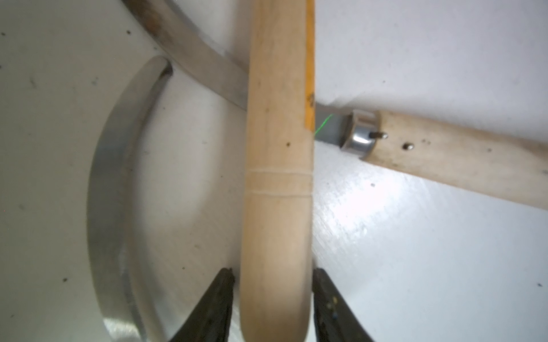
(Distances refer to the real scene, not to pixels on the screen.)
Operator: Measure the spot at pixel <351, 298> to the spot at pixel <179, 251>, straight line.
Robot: Estimated: 9.1 cm.
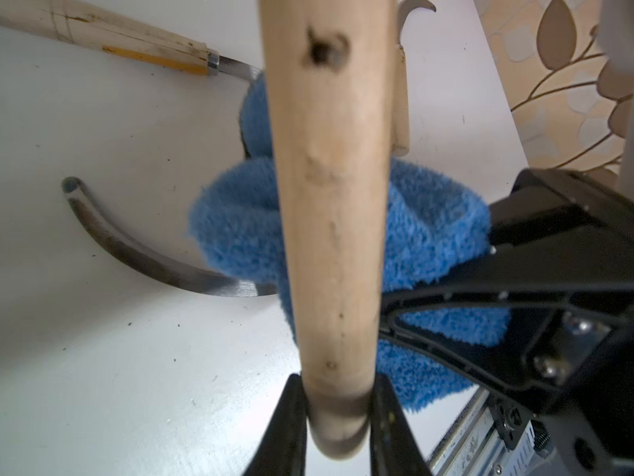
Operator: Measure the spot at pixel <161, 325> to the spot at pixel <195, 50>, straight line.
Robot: Estimated: 18.8 cm.
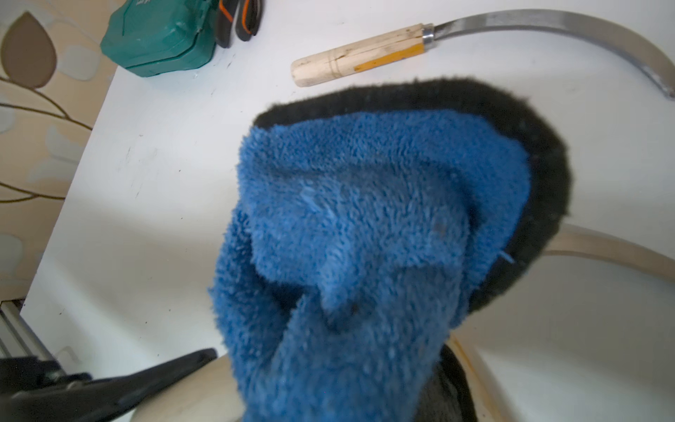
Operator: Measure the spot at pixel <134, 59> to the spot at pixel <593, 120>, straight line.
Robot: Estimated: 51.9 cm.
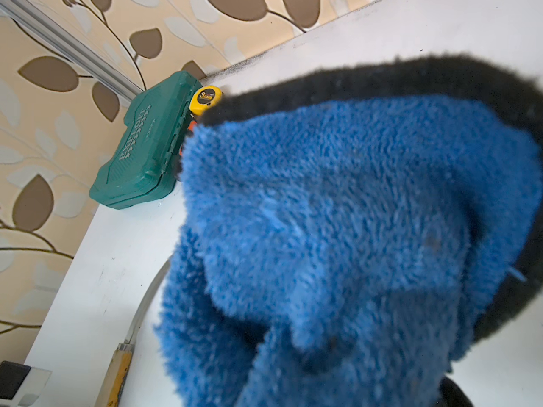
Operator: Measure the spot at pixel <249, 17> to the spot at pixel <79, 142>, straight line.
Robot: Estimated: 49.3 cm.
